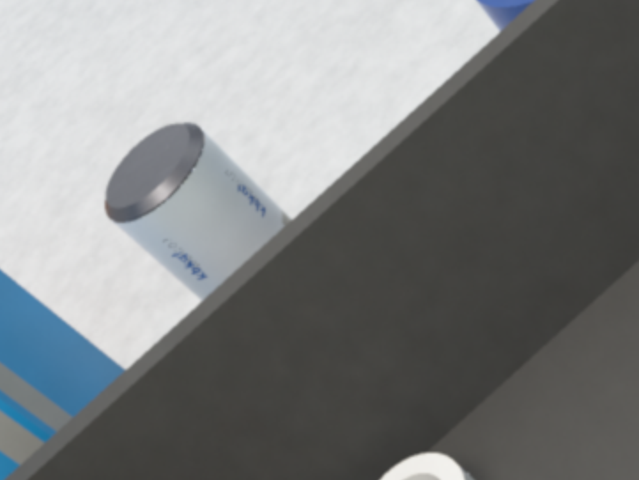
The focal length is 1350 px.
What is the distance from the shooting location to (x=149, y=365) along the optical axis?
0.489m

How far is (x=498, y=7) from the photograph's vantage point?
0.559 meters

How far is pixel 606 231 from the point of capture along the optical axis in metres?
0.526

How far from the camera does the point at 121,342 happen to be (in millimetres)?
2717

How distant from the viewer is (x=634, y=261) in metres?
0.537

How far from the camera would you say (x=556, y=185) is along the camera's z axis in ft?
1.668

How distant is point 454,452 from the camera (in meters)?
0.536
